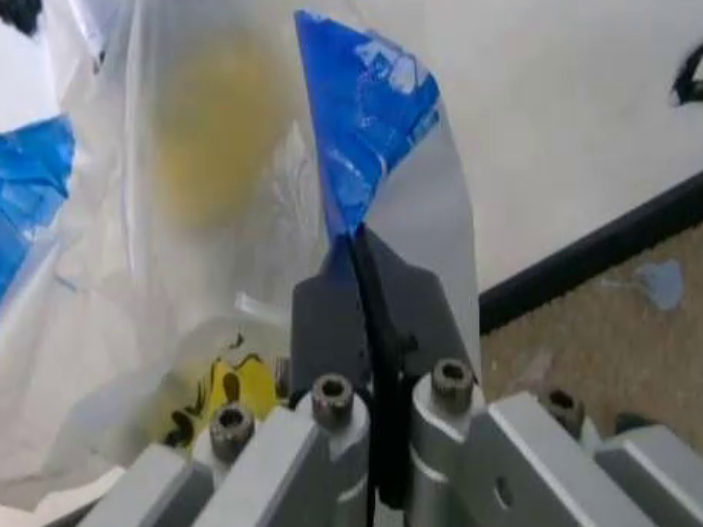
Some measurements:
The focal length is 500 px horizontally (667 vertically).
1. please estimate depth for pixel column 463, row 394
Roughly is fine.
0.09 m
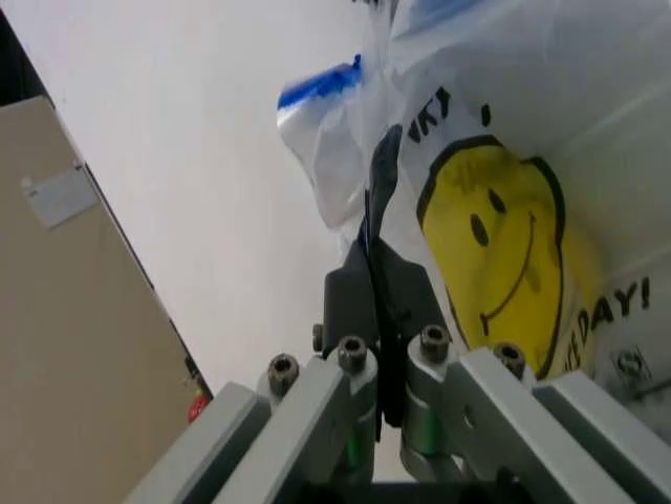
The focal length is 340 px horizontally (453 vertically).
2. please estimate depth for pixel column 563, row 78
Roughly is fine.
0.23 m
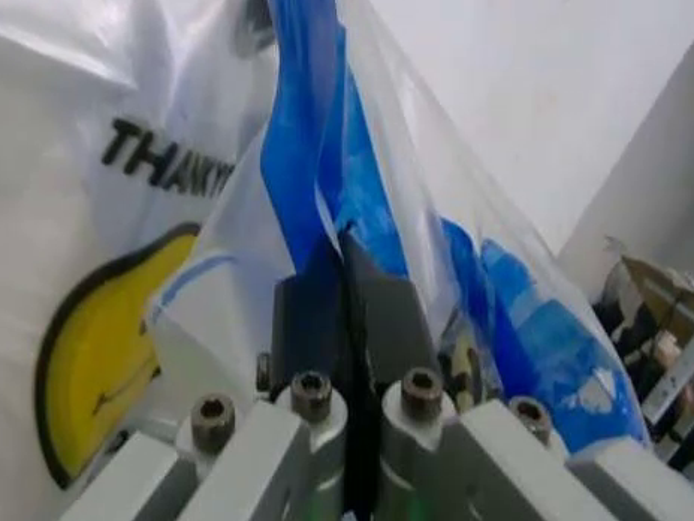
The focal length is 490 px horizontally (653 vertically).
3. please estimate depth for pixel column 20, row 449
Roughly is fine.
0.20 m
